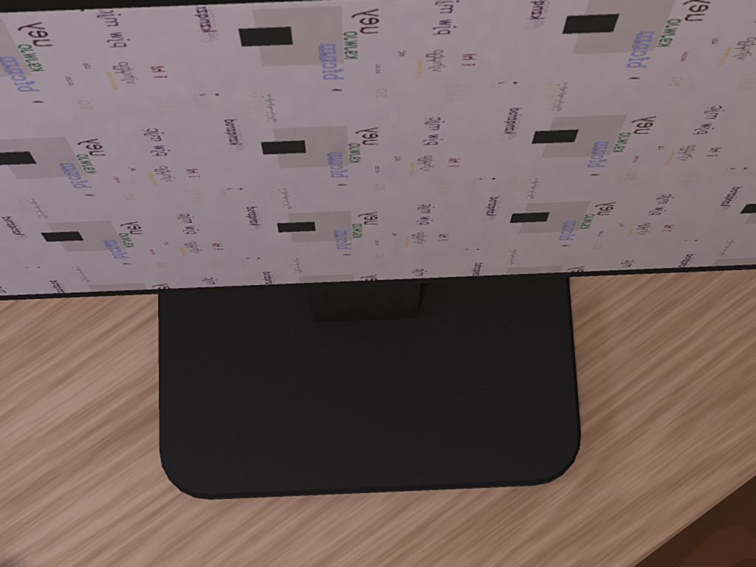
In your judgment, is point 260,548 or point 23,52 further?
point 260,548

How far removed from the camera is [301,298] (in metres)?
0.85

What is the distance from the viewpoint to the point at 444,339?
846mm

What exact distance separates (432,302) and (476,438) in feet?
0.25

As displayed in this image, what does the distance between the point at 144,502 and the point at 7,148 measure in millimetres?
330

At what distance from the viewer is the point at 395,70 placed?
19.42 inches

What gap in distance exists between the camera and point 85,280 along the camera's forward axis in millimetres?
711

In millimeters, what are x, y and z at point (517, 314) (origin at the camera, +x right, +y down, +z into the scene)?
(74, 16, 850)

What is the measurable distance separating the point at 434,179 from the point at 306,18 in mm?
152

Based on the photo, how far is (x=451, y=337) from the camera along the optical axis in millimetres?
846

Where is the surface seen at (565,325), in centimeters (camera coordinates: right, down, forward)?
(10.0, 2.3, 84.8)

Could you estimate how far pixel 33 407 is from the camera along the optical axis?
2.776 ft

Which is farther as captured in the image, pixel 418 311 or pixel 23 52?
pixel 418 311

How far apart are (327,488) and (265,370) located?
0.230ft

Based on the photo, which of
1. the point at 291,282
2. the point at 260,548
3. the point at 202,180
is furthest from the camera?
the point at 260,548

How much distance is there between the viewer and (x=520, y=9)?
1.490ft

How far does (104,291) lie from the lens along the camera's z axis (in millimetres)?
732

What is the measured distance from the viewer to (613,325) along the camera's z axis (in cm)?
85.9

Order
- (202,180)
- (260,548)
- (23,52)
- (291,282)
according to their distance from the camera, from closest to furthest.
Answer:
(23,52), (202,180), (291,282), (260,548)

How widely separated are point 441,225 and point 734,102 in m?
0.16

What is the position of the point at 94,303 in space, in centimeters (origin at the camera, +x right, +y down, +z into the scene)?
(-15.2, 1.1, 86.1)

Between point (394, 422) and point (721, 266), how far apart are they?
7.70 inches
